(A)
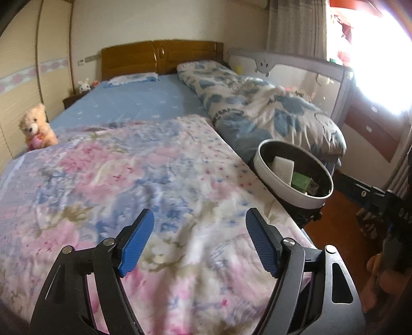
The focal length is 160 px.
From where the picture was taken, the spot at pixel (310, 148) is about 42.7 cm away.
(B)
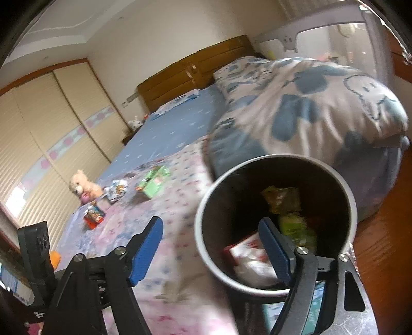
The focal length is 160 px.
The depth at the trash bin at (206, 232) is 19.6 cm.
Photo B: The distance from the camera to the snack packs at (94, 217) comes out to 38.0 cm.
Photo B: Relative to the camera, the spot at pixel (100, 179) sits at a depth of 91.9 cm.
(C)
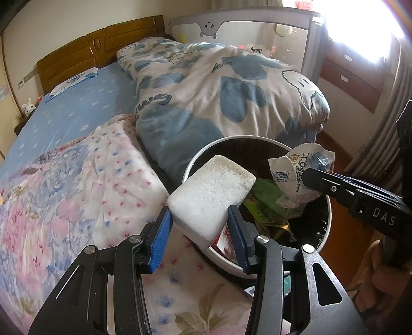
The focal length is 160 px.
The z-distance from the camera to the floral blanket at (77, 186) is 21.1 cm.
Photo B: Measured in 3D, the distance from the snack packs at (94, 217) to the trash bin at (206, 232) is 39.7 cm.
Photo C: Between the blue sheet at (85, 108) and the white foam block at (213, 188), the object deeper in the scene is the blue sheet.
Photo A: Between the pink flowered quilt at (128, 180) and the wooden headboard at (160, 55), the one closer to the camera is the pink flowered quilt.
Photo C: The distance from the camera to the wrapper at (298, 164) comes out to 13.4 cm.
